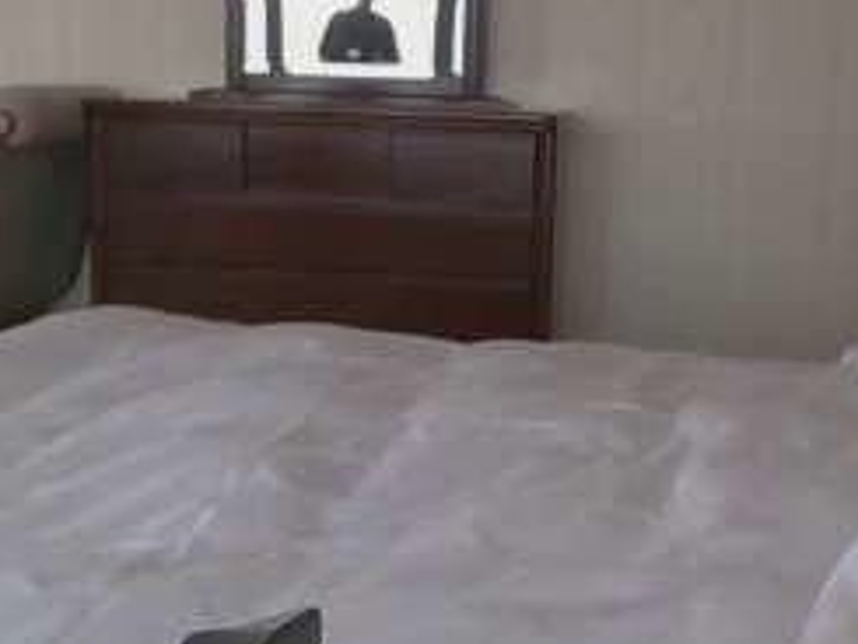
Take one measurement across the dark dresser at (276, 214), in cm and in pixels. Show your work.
True size ≈ 113.0 cm
Edge pixels: (92, 208), (551, 224)
Size in the image = √((551 − 92)² + (224 − 208)²) = 459 px
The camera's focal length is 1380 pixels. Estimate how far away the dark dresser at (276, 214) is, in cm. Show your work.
Distance from the camera = focal length × true size / size in the image = 1380 × 113.0 / 459 = 339.7 cm
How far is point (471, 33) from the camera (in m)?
3.70
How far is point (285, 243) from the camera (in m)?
3.37
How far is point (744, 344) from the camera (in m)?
3.84
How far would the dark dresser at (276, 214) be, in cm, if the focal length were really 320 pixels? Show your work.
Distance from the camera = focal length × true size / size in the image = 320 × 113.0 / 459 = 78.8 cm
